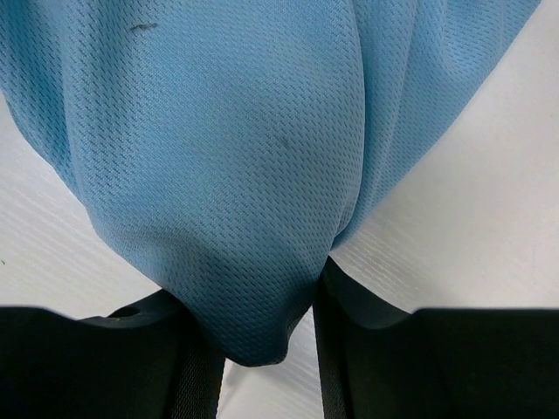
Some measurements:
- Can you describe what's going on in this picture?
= A piece of blue textured fabric is bunched up between two black gripper fingers at the bottom of the view. The cloth spreads out in folds toward the top, above a pale surface. A couple of small dark marks show on the fabric.
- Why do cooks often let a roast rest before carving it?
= Resting helps the meat hold on to more of its juices when it is cut.
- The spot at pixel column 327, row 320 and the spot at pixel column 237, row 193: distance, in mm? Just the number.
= 39
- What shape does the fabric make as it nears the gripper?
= It narrows into a rough V shape toward the gripper.
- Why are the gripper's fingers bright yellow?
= They aren't yellow; they're black.
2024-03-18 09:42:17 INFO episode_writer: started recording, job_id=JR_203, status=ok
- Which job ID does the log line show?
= The log line shows the job ID JR_203.
